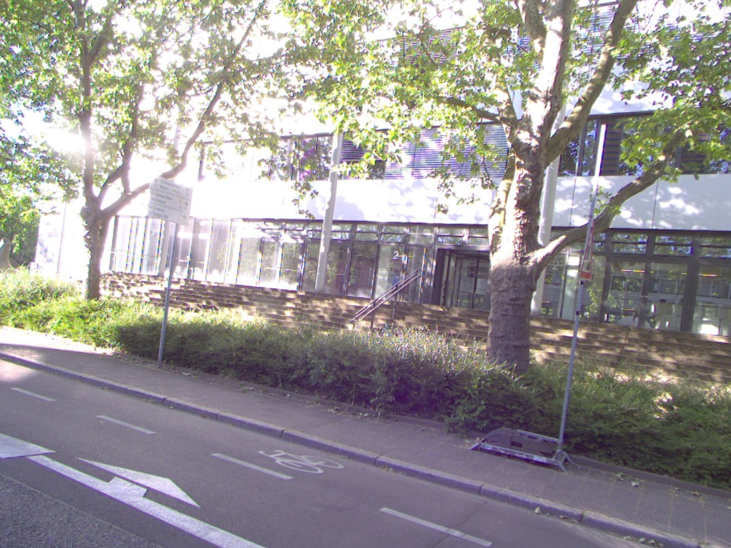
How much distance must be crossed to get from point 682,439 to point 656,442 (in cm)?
39

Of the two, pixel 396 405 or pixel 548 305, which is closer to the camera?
pixel 396 405

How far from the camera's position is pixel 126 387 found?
886 cm

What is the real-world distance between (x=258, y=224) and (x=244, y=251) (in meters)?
1.51

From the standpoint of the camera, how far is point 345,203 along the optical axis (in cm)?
2486

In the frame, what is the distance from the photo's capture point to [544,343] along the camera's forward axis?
15.1 meters

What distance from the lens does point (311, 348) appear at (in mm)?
9688

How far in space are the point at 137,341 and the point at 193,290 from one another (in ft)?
34.6

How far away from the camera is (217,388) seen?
9.74 meters

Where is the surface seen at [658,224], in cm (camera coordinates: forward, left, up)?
(1917, -933, 148)

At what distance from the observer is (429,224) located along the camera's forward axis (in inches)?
912

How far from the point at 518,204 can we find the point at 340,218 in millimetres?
16463

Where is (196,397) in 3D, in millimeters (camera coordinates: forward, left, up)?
(8831, 2670, -1872)

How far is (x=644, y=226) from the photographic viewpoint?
19356mm

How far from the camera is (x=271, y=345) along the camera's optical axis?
10.6 m

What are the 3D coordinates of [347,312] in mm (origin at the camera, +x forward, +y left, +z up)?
(18386, 595, -1205)

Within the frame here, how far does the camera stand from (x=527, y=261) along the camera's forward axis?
878cm

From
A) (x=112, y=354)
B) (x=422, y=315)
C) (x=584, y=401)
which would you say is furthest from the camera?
(x=422, y=315)

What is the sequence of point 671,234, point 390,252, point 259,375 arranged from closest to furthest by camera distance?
1. point 259,375
2. point 671,234
3. point 390,252

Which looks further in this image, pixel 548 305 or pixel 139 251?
pixel 139 251

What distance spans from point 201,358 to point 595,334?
32.7 feet

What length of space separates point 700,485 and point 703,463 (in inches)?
9.8

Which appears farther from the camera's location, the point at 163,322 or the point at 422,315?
the point at 422,315
